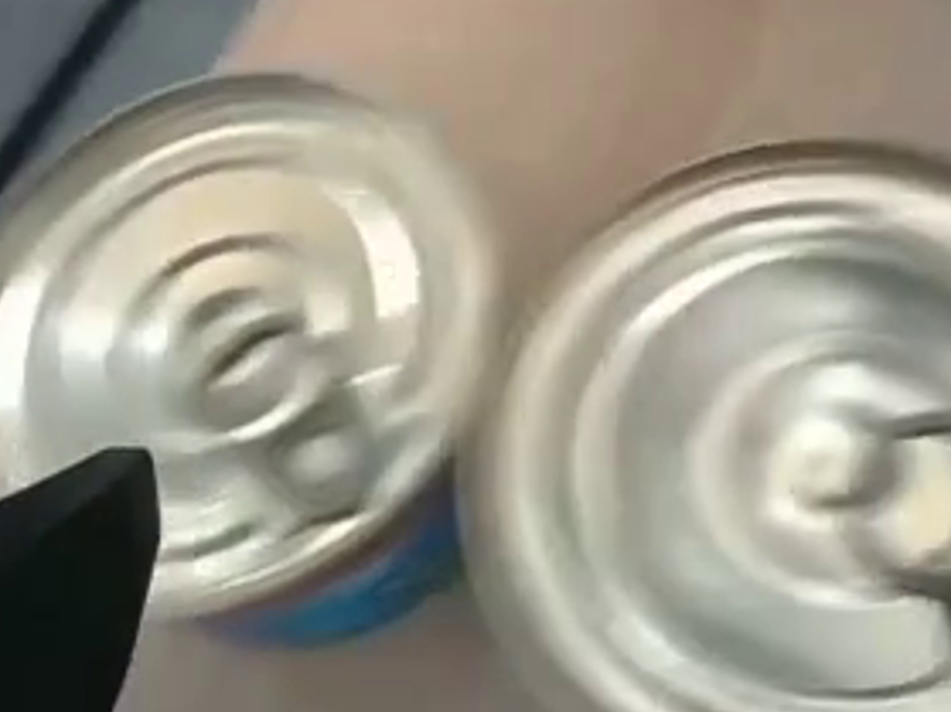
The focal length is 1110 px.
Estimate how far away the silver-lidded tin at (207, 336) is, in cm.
16.2
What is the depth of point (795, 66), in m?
0.206
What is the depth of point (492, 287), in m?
0.151
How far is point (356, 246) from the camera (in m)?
0.155
